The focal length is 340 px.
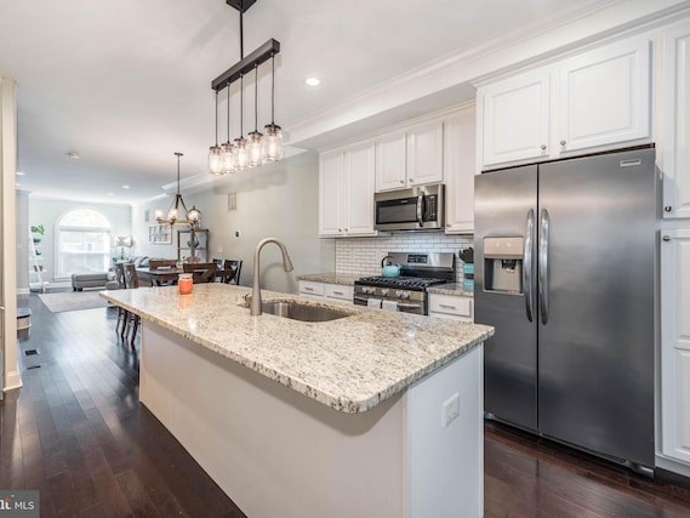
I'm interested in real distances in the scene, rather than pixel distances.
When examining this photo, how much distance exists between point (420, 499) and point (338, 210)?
3.10m

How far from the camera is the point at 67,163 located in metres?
5.65

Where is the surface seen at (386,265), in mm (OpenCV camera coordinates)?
(448, 66, 3678)

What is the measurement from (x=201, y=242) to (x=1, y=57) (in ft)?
17.0

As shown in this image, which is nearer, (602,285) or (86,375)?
(602,285)

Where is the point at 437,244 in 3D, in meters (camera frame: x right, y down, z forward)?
(0.91, -0.14, 3.33)

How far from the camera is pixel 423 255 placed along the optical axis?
3.41 metres

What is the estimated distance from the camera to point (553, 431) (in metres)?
2.05

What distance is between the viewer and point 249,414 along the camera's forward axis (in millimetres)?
1525

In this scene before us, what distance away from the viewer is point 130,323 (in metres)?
4.55

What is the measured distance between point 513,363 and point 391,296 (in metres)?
1.08

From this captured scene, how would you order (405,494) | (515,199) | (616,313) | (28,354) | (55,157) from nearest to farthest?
1. (405,494)
2. (616,313)
3. (515,199)
4. (28,354)
5. (55,157)

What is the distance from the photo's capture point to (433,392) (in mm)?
1089

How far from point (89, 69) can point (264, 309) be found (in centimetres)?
239

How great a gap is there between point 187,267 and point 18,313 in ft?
8.25

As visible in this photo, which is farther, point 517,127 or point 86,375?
point 86,375

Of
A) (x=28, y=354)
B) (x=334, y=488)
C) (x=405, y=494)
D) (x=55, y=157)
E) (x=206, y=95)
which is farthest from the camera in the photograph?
(x=55, y=157)

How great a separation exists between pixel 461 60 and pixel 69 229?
12.0m

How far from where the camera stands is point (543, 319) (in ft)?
6.76

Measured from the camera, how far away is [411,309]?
9.16 feet

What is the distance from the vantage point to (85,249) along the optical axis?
10.6 meters

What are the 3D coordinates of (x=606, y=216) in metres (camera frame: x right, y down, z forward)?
(1.43, -0.23, 1.86)
